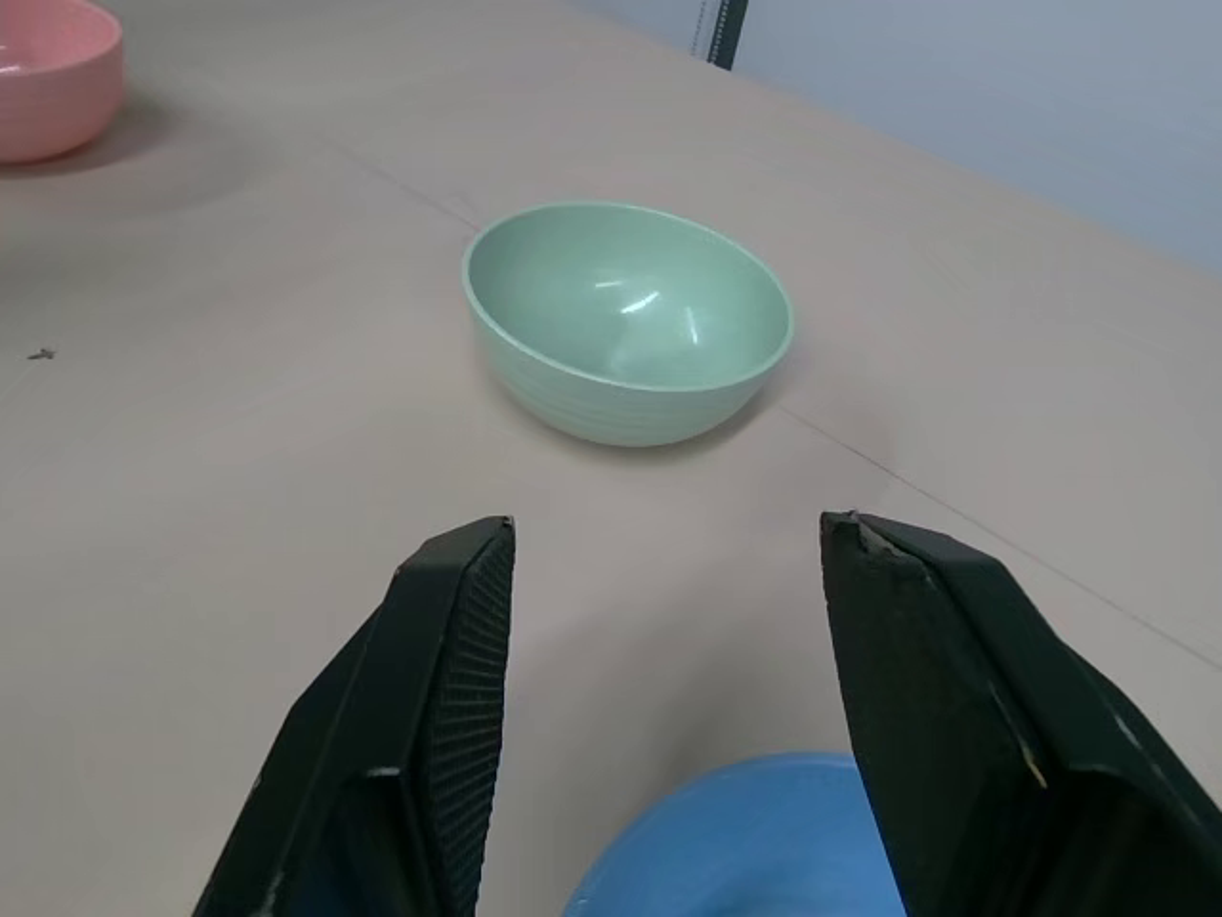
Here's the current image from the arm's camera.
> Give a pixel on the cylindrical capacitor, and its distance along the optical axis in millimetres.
Not in frame.
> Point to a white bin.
Can't see any white bin.
> Could you tell me the width of the green bowl? Measure in millimetres. Number only.
125
